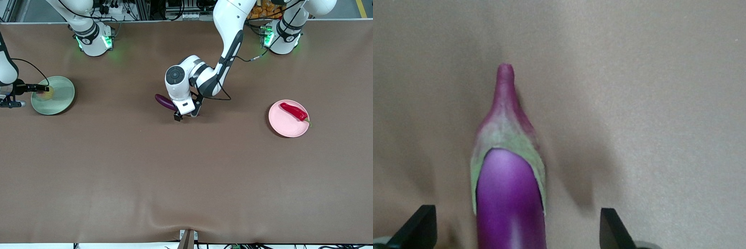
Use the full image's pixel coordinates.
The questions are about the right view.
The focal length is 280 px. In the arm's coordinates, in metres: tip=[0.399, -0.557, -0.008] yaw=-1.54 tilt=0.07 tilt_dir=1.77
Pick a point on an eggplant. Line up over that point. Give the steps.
Eggplant: at (509, 202)
Going straight down, the gripper lands at: (518, 223)
Error right in the image: about 0.002 m
Error up in the image: about 0.030 m
Image right, in the arm's axes = (cos(yaw), sin(yaw)) = (cos(-1.54), sin(-1.54)) = (0.031, -1.000)
Image up, in the arm's axes = (-sin(yaw), cos(yaw)) = (1.000, 0.031)
Move = error right * image right + error up * image up = 0.002 * (0.031, -1.000) + 0.030 * (1.000, 0.031) = (0.030, -0.001) m
Target = tip + move = (0.399, -0.557) + (0.030, -0.001) = (0.429, -0.558) m
Length of the move = sqrt(0.030^2 + (-0.001)^2) = 0.030 m
Lined up before moving (within 0.02 m)? 0.030 >= 0.02, so no
